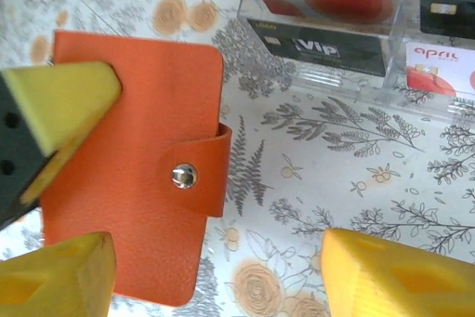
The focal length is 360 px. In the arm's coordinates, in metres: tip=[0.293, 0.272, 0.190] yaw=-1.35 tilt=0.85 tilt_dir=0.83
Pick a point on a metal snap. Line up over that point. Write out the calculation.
Metal snap: pixel (184, 177)
Going straight down, the gripper lands at: (362, 212)
Gap right in the image ≈ -0.033 m
Gap up in the image ≈ 0.020 m
Image right, in the arm's axes = (cos(yaw), sin(yaw)) = (cos(-1.35), sin(-1.35)) = (0.219, -0.976)
Image up, in the arm's axes = (-sin(yaw), cos(yaw)) = (0.976, 0.219)
Move = gap right × image right + gap up × image up = -0.033 × (0.219, -0.976) + 0.020 × (0.976, 0.219) = (0.012, 0.037) m
Goal = tip + move = (0.293, 0.272) + (0.012, 0.037) = (0.305, 0.309) m
Distance to move = √(0.012² + 0.037²) = 0.039 m
Already lined up (within 0.02 m)? 0.039 ≥ 0.02, so no
